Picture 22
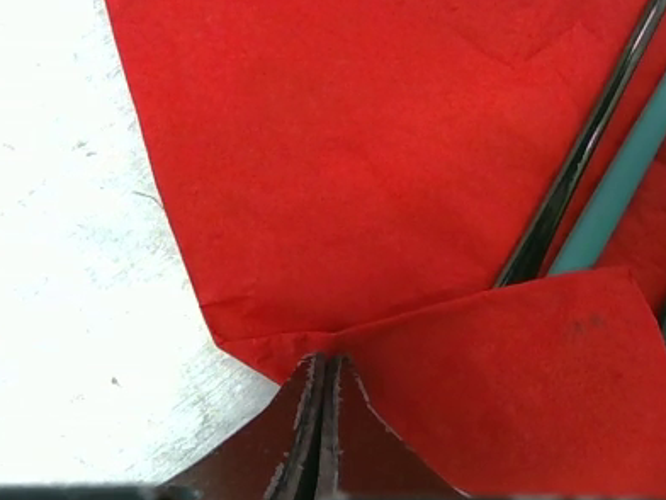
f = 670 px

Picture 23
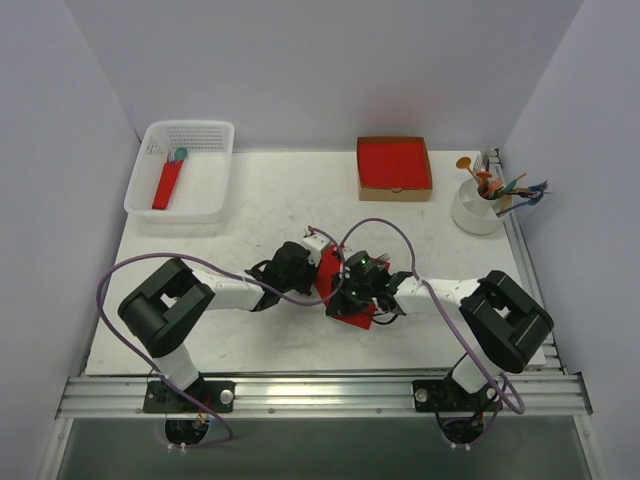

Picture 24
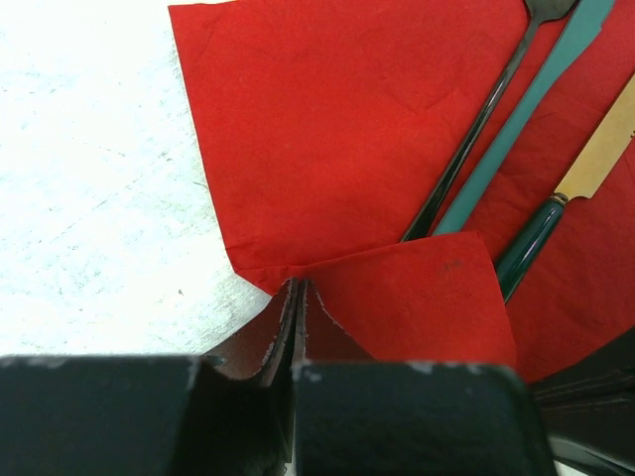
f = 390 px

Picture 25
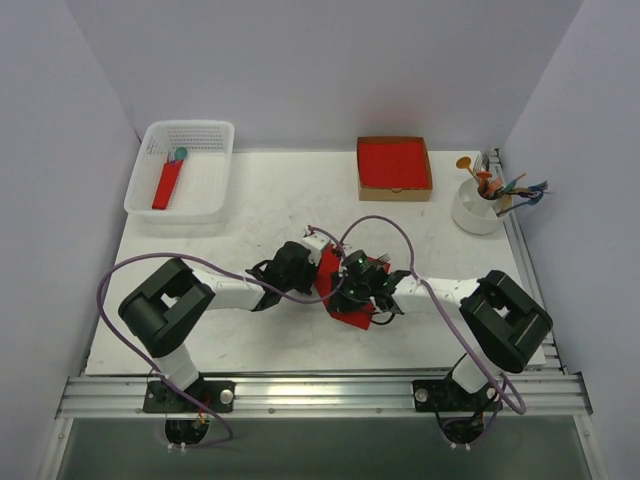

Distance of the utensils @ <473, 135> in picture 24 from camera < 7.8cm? No.
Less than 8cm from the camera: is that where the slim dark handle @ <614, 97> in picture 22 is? No.
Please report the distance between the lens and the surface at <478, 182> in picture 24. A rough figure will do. The depth is 16cm.
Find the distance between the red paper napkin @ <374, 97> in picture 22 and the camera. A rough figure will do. Close to 16cm.
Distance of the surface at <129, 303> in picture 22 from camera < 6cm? No.
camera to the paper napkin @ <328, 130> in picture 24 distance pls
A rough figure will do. Looks like 16cm.
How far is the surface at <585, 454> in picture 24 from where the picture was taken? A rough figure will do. 11cm from the camera.
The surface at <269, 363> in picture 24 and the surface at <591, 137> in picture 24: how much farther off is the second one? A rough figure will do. That's about 9cm.
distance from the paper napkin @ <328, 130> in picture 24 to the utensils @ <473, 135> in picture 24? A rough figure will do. Straight line: 6cm.
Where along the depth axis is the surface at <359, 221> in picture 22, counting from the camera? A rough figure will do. It's roughly 15cm from the lens.
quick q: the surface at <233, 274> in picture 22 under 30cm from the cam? Yes.
